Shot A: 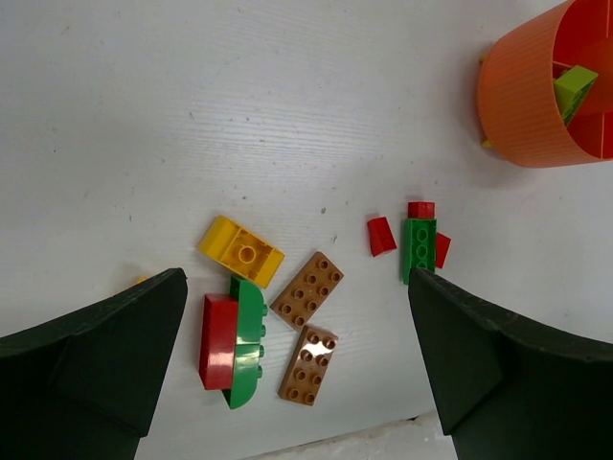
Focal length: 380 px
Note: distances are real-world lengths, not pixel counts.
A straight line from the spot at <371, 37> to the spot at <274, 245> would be 0.211 m long.
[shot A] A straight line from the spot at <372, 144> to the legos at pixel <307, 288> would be 0.144 m long.
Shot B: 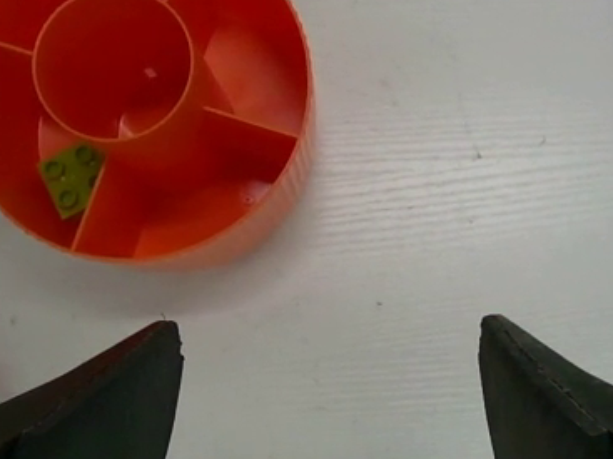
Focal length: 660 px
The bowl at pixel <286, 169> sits 0.269 m from the camera.
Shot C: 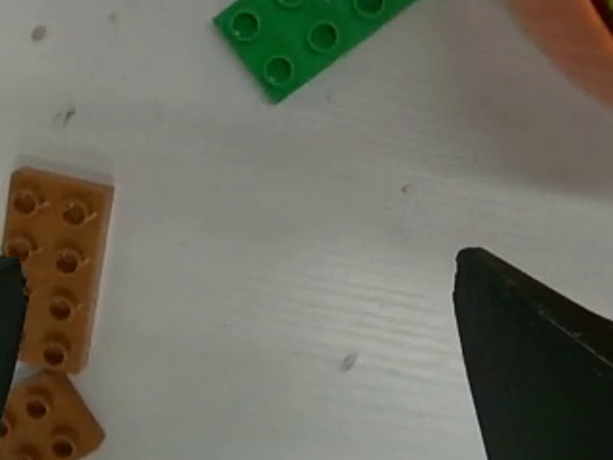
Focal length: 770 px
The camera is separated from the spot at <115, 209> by 0.245 m.
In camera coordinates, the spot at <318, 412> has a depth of 0.259 m.
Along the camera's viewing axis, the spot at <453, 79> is 0.228 m out.
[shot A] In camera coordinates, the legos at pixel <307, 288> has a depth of 0.315 m.
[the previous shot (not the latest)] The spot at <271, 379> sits 0.352 m from the camera.
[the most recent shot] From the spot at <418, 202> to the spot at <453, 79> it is 0.039 m.
